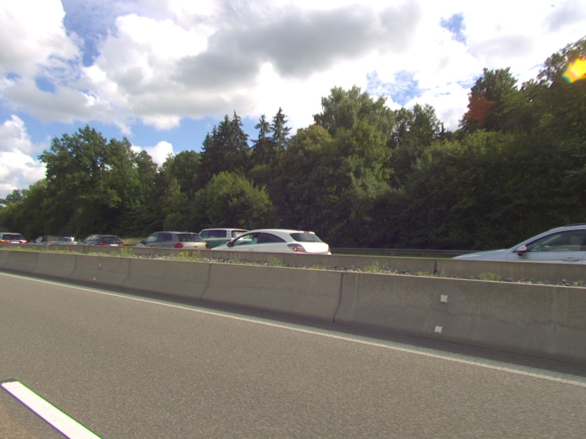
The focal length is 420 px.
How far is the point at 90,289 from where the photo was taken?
37.2 feet

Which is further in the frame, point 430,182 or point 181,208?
point 181,208

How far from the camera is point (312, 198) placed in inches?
1639

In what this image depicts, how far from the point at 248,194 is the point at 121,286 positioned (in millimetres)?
39982

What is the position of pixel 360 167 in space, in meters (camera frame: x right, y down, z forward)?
(6.40, -4.79, 40.40)

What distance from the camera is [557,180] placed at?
3230 cm

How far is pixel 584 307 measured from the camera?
4777mm

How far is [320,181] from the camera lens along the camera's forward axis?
137 feet

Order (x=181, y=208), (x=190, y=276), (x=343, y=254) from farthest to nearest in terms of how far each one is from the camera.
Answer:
(x=181, y=208)
(x=190, y=276)
(x=343, y=254)

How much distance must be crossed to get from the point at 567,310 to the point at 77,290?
10.9 meters

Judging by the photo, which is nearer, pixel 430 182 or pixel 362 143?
pixel 430 182

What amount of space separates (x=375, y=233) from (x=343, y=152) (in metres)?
9.01

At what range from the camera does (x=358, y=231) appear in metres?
40.0

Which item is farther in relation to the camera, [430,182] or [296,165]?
[296,165]

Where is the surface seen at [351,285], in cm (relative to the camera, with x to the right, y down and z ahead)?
(95, 103, 685)

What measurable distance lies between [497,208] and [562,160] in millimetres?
5606

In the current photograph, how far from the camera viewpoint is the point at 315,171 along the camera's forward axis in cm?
4358

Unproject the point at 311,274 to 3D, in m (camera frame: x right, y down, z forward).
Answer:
(0.32, 0.93, 7.40)

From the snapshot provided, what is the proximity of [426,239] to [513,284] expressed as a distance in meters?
31.2

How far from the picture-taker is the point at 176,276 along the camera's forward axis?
33.0ft

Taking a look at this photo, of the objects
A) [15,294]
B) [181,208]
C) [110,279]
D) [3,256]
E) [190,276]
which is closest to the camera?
[190,276]

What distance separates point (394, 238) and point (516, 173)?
11.0 m

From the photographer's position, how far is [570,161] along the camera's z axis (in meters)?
28.3
